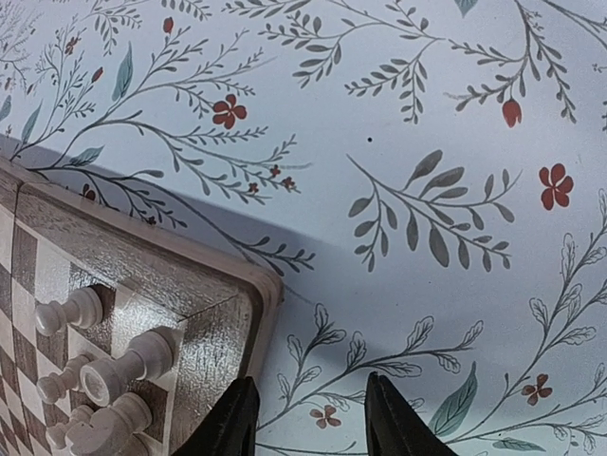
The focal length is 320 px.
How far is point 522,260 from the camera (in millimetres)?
96

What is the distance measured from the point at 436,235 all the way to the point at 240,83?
93 mm

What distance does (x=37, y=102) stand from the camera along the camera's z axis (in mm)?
153

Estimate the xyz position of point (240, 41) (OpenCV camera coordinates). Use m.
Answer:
(-0.027, -0.076, 0.118)

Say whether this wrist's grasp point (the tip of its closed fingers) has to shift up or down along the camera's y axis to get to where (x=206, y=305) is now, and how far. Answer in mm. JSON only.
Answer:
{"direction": "up", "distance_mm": 27}

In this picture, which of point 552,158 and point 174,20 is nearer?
point 552,158

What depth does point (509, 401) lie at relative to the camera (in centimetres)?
9.7

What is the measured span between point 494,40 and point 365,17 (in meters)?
0.05

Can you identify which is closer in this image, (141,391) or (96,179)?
(141,391)

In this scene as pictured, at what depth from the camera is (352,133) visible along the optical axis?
0.357 ft

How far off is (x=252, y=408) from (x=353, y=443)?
2.03 inches

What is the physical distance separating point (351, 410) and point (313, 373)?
0.072ft

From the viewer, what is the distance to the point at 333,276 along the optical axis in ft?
0.37

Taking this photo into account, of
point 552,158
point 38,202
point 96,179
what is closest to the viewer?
point 552,158

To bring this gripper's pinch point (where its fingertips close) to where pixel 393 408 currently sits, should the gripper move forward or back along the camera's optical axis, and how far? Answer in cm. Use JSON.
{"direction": "back", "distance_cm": 2.2}

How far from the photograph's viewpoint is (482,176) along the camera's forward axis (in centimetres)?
9.9

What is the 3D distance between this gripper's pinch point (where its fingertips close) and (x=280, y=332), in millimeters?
29

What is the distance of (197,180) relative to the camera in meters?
0.12

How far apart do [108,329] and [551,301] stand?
0.576 feet

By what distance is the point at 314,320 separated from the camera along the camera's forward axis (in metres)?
0.11

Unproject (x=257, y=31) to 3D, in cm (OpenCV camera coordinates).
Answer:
(-2.0, -8.0, 11.6)

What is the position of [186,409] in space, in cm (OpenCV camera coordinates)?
(-4.7, 7.2, 10.7)

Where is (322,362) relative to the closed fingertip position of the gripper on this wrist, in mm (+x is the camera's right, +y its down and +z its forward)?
(5, -1, 20)

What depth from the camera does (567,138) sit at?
90 mm

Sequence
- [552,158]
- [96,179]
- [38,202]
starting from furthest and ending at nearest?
[96,179] → [38,202] → [552,158]

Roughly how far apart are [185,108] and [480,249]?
0.13 meters
